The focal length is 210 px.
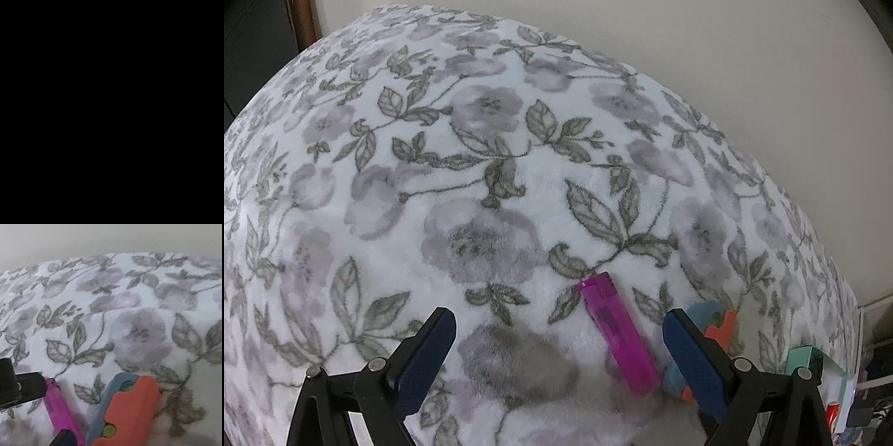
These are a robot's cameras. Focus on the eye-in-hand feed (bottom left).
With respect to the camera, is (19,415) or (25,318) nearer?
(19,415)

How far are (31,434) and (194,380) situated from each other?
0.502 ft

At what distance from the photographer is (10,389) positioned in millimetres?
86

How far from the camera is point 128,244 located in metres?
0.370

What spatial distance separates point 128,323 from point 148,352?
0.139 ft

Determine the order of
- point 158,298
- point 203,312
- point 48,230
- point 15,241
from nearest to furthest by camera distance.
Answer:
point 203,312 → point 158,298 → point 48,230 → point 15,241

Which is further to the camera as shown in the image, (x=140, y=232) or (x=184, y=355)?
(x=140, y=232)

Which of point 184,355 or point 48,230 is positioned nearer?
point 184,355

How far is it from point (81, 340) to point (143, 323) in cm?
7.1

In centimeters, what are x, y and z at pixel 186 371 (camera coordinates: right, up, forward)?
(6.2, -3.0, 16.7)

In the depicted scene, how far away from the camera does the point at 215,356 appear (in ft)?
0.546

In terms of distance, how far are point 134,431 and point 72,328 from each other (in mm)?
149

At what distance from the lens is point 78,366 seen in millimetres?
210

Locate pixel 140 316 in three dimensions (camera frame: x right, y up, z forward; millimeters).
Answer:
(30, 20, 219)

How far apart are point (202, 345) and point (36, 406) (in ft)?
0.551

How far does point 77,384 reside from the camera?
0.638 ft

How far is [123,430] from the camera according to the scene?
0.130m

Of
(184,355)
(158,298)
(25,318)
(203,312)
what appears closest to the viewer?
(184,355)

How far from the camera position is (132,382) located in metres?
0.157

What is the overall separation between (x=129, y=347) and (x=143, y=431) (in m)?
0.090

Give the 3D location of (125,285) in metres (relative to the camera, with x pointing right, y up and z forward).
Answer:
(0.018, 0.069, 0.288)

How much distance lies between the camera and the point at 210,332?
18.3 cm

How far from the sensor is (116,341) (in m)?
0.216
